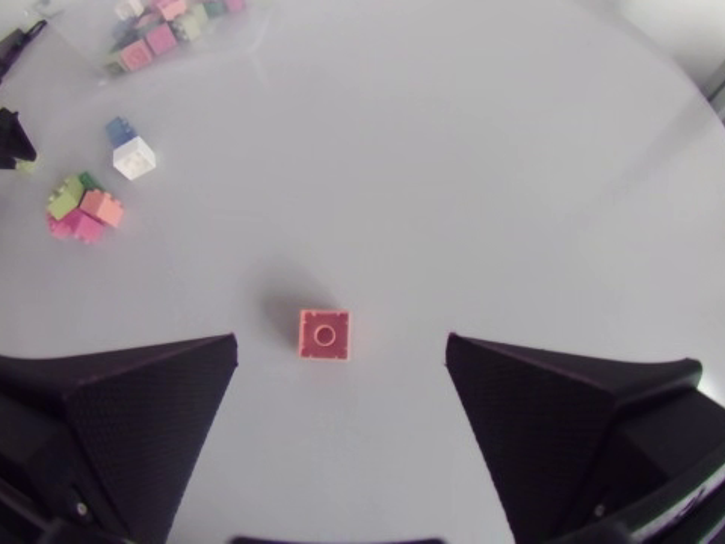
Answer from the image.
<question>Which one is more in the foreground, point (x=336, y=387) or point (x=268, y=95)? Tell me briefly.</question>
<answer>From the camera's viewpoint, the closer of point (x=336, y=387) and point (x=268, y=95) is point (x=336, y=387).</answer>
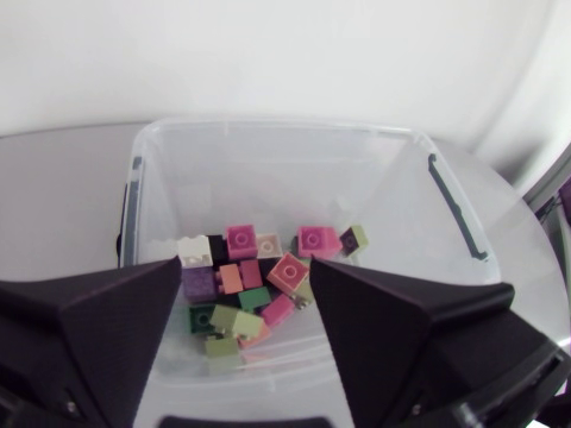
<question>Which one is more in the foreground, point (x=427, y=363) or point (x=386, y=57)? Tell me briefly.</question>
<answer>From the camera's viewpoint, the closer of point (x=427, y=363) and point (x=386, y=57) is point (x=427, y=363).</answer>
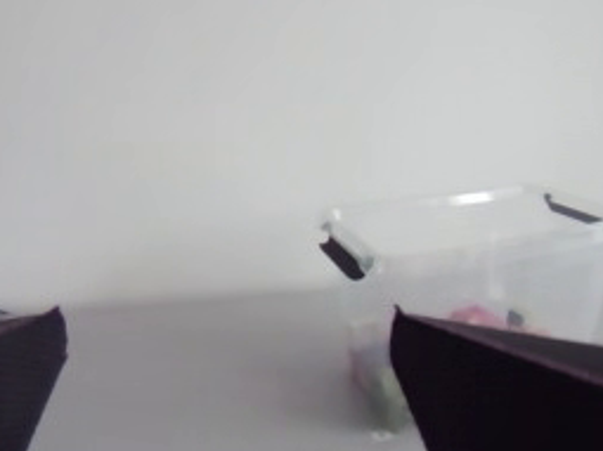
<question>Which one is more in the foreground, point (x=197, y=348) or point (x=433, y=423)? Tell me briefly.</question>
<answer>From the camera's viewpoint, the closer of point (x=197, y=348) and point (x=433, y=423) is point (x=433, y=423).</answer>
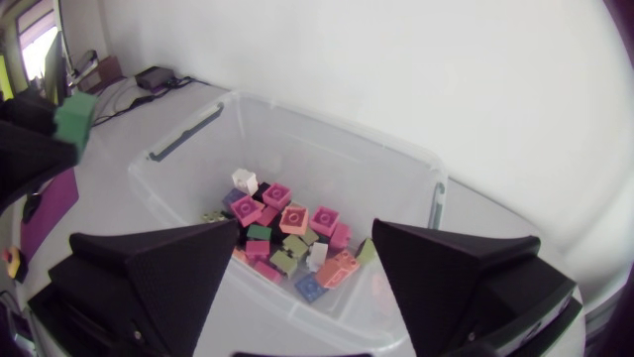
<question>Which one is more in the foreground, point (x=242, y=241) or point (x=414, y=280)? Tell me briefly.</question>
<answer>From the camera's viewpoint, the closer of point (x=242, y=241) and point (x=414, y=280) is point (x=414, y=280).</answer>
